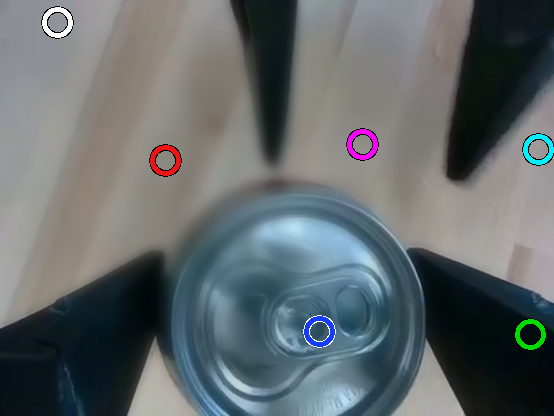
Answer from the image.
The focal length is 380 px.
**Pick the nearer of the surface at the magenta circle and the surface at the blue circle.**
the surface at the blue circle

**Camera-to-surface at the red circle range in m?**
0.197 metres

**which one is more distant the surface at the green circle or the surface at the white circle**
the surface at the white circle

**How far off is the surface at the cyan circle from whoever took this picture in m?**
0.228 metres

